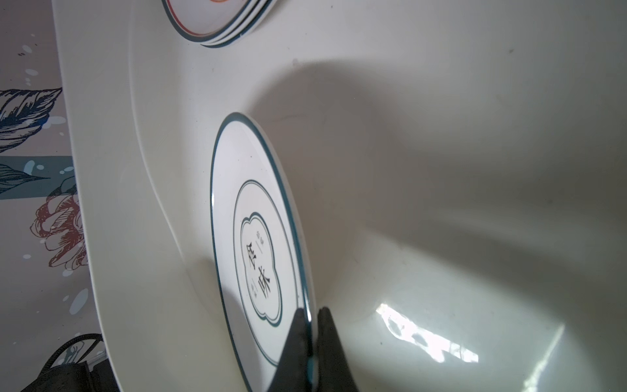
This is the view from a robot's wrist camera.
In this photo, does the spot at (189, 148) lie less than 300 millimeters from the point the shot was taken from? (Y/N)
Y
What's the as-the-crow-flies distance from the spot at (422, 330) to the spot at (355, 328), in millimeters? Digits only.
42
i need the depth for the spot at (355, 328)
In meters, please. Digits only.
0.140
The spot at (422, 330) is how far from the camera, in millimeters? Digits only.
115
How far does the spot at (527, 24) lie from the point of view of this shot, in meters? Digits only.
0.075
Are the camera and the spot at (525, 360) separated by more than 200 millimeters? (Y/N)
N
